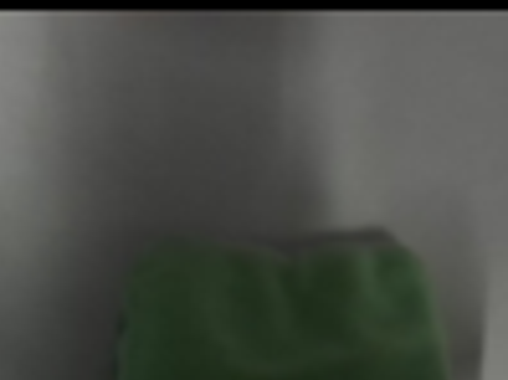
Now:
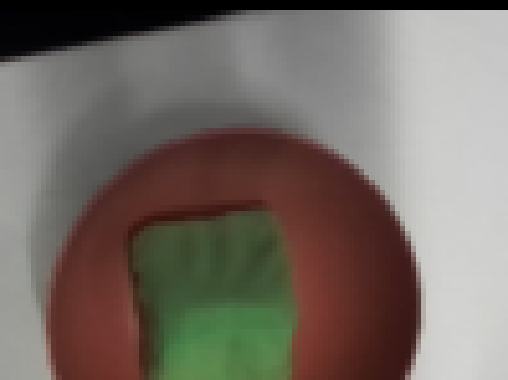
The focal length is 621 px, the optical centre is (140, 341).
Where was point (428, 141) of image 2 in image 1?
out of view
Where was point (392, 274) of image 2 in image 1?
out of view
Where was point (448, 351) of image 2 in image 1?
out of view
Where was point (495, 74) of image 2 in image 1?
out of view
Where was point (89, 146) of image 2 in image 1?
out of view
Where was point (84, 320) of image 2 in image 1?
out of view
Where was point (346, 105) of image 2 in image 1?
out of view
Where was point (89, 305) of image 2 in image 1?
out of view
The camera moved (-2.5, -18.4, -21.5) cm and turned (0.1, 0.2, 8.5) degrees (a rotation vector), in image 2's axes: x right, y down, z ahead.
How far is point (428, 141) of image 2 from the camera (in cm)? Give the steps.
Match in image 1: out of view, so can't triangulate
Estimated depth ≈ 33.4 cm
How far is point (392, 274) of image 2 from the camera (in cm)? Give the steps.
Match in image 1: out of view, so can't triangulate
Estimated depth ≈ 29.6 cm
